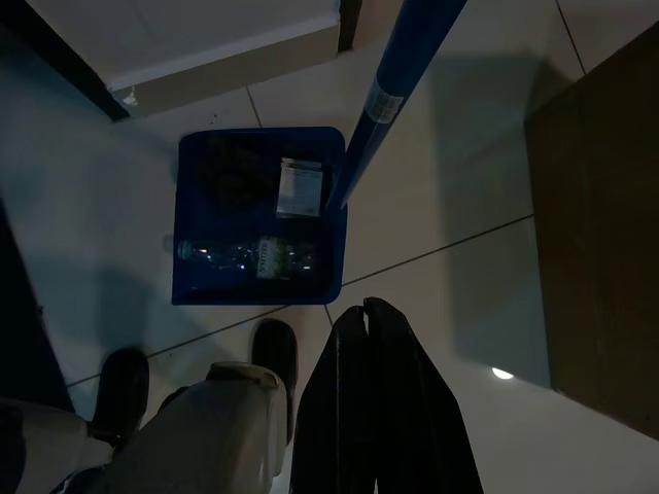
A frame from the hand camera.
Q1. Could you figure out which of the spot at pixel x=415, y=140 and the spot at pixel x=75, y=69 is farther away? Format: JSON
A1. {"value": "spot at pixel x=415, y=140"}

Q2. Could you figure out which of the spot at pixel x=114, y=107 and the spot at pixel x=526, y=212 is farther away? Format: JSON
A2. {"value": "spot at pixel x=526, y=212"}

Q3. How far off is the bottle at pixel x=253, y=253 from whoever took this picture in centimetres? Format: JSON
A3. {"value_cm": 61.3}

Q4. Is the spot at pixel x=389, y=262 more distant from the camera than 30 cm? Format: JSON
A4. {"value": true}

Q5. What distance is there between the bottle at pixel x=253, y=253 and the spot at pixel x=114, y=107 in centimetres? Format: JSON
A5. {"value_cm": 30.1}

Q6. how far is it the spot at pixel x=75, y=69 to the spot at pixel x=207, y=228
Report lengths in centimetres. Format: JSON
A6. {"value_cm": 27.1}

